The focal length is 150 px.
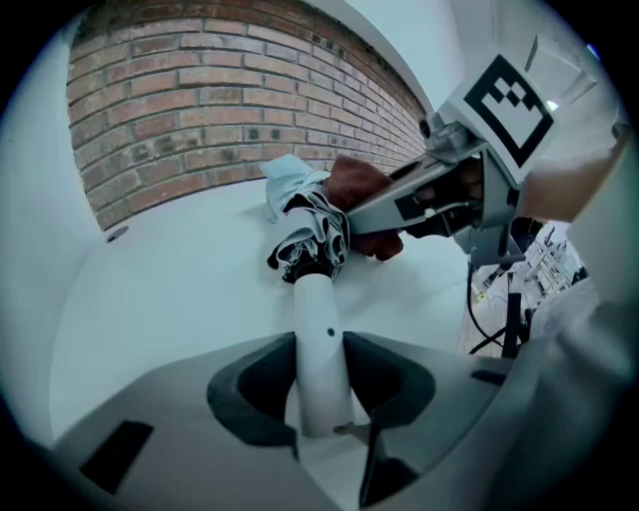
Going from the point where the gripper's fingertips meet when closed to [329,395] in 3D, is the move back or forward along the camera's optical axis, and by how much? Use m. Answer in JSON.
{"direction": "back", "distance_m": 0.035}

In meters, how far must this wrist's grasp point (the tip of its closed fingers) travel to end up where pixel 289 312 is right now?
0.042

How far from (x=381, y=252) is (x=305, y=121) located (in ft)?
1.980

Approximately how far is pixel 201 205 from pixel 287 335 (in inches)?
14.55

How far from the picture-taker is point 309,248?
5.03 inches

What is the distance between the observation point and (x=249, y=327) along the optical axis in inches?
4.47

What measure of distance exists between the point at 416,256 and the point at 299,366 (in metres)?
0.224

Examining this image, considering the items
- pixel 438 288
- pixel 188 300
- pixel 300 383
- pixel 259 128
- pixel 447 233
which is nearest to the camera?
pixel 300 383

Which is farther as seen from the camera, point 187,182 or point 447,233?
point 187,182

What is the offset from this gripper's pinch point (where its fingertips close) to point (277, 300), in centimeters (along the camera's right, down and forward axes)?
(-5.0, -1.2, 2.8)

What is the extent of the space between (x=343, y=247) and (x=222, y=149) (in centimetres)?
48.4

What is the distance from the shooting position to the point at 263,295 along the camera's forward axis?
140mm

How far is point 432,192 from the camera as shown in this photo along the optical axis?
3.56 inches

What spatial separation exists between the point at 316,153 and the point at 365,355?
28.09 inches

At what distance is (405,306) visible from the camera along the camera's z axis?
14.6cm

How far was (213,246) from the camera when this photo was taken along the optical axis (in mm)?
187

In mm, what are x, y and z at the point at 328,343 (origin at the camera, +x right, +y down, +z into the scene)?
(5, 59, 96)

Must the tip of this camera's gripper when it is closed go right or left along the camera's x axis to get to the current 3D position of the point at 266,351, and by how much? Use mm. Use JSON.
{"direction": "left", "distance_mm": 39}

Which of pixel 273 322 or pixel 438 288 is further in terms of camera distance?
pixel 438 288

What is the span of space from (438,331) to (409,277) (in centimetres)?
7.6

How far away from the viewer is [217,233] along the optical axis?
0.211 meters

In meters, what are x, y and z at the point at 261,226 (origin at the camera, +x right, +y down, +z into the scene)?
(-0.099, -0.052, 0.237)

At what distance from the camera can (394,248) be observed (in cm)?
16.2

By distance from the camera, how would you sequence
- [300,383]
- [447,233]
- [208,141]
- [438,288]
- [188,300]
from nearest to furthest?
[300,383] → [188,300] → [447,233] → [438,288] → [208,141]

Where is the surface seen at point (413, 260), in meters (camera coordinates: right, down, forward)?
(0.140, 0.005, 0.209)

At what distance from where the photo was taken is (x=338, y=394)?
0.076 meters
